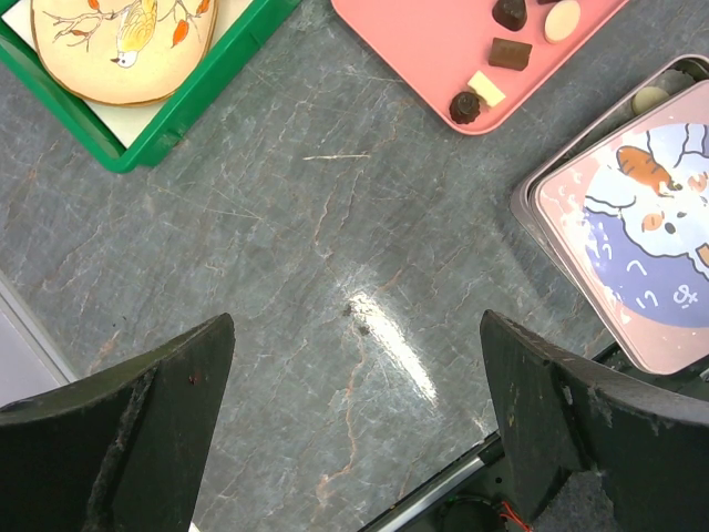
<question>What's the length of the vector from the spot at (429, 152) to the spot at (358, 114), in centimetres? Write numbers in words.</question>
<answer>Eight centimetres.</answer>
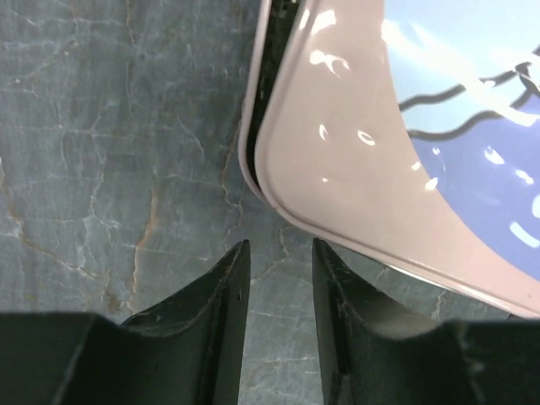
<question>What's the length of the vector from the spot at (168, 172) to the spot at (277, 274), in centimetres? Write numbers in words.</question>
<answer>Seven centimetres.</answer>
